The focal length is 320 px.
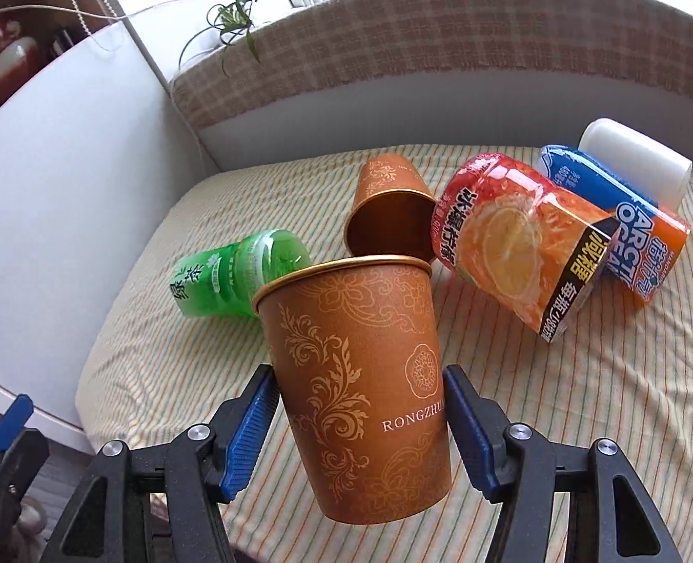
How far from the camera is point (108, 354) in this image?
317 millimetres

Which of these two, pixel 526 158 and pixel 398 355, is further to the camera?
pixel 526 158

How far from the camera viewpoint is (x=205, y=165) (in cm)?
60.3

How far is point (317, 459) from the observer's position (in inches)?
3.53

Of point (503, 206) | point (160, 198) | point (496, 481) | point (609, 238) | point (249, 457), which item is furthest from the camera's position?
point (160, 198)

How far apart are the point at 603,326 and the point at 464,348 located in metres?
0.098

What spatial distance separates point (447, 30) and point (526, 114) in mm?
148

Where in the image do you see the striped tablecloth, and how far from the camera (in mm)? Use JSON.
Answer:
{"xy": [597, 409], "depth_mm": 128}

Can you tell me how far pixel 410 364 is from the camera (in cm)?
9.2

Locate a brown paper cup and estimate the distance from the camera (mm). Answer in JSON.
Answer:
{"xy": [356, 388], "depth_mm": 87}

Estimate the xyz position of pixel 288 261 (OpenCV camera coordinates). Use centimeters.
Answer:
(-4.2, -1.5, 22.6)

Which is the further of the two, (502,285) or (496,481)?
(502,285)

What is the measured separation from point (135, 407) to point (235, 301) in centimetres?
17.8

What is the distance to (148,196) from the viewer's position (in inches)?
19.69

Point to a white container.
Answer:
(633, 163)

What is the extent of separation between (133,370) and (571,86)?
61.8 cm

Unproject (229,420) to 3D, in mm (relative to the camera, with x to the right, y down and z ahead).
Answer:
(-34, 40, 81)

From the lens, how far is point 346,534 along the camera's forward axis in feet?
0.456

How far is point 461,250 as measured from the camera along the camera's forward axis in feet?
0.532

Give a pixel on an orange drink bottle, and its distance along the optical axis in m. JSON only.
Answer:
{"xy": [520, 250], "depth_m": 0.134}

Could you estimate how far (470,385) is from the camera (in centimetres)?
9.5
